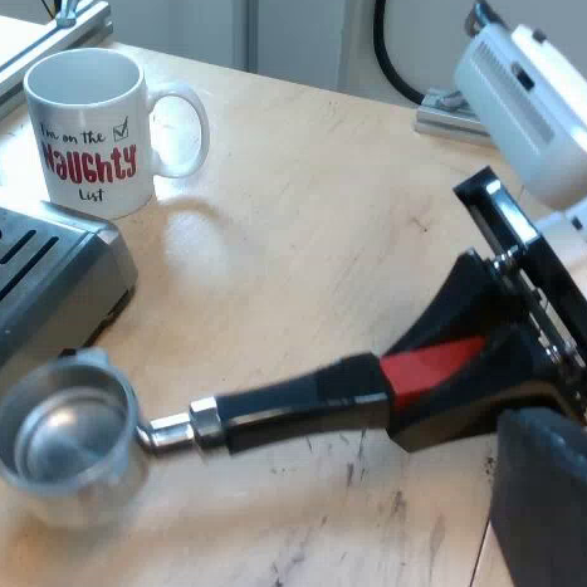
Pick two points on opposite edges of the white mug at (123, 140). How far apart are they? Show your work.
Actual size ≈ 11.3 cm
Edges: (102, 50), (139, 206)
Size in pixels = √((139 - 102)² + (206 - 50)²) = 160 px
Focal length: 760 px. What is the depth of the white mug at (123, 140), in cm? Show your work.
Distance from the camera = focal length · actual size / size in pixels = 760 · 11.3 / 160 = 53.7 cm
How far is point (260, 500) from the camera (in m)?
0.392
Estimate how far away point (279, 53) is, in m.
1.484
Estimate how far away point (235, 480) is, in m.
0.400
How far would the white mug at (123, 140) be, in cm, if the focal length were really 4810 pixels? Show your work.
Distance from the camera = focal length · actual size / size in pixels = 4810 · 11.3 / 160 = 339.7 cm
